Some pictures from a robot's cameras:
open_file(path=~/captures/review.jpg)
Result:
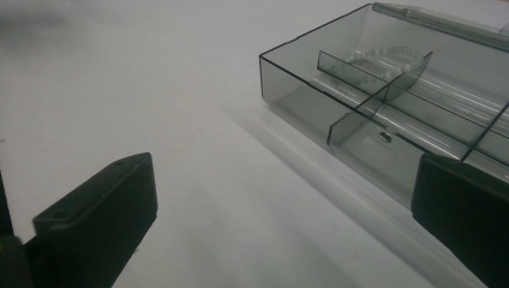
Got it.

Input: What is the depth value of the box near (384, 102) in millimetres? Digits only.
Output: 184
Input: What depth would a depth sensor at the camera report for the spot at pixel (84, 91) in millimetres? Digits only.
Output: 223
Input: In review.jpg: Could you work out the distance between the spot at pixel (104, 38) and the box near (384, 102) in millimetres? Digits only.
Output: 292
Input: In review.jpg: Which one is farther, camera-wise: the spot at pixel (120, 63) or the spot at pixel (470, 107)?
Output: spot at pixel (120, 63)
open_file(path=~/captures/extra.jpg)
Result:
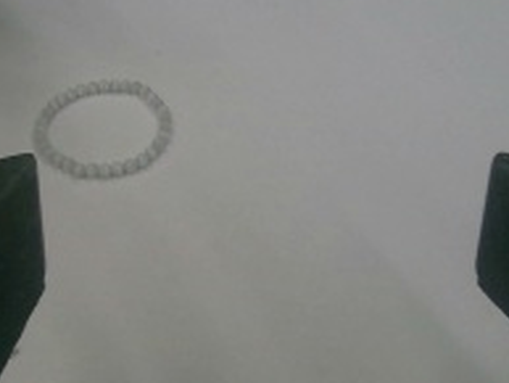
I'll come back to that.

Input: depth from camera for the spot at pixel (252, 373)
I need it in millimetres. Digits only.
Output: 206
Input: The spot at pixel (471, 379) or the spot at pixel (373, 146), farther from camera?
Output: spot at pixel (373, 146)
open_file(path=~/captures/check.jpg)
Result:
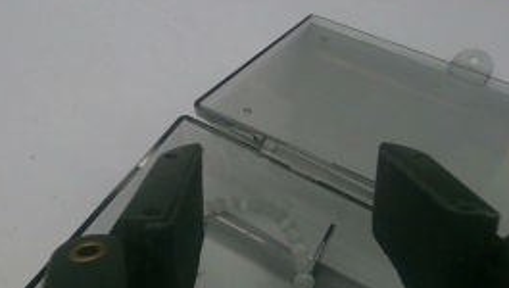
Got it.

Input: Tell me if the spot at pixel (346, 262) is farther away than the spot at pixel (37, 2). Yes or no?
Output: No.
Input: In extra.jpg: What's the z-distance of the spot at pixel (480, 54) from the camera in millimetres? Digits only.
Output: 325
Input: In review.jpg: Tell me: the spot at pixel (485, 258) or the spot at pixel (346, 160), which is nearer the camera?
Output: spot at pixel (485, 258)
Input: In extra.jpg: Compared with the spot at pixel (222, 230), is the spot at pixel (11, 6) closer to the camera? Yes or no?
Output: No.
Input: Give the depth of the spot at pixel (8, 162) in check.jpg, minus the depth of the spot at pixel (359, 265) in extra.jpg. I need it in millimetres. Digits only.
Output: -51
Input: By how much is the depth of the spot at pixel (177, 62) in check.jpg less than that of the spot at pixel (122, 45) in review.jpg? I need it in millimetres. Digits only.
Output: 52
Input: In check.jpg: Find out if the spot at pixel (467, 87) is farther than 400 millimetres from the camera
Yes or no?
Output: No.
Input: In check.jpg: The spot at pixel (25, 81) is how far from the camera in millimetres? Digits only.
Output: 215
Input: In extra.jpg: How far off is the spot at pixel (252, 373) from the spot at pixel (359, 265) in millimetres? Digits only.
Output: 63
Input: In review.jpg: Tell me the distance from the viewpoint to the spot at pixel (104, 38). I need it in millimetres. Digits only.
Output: 289
